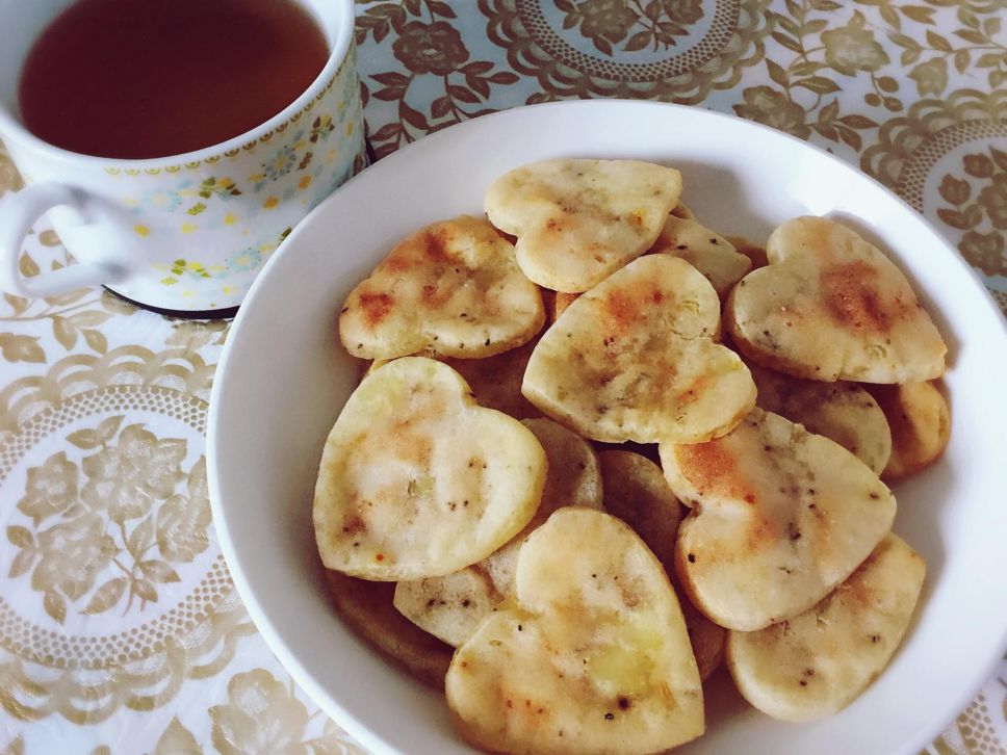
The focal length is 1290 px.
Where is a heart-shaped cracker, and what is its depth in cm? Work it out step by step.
Location: (642, 359)
Endpoints: (530, 363), (738, 357)
Span in the image = √((738 - 530)² + (363 - 357)²) = 208 px
True span ≈ 4.6 cm
Depth = focal length × true span / span in the image = 1290 × 4.6 / 208 = 28.5 cm
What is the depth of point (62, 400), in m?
0.336
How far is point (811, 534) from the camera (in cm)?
27.0
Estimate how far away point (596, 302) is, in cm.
29.1
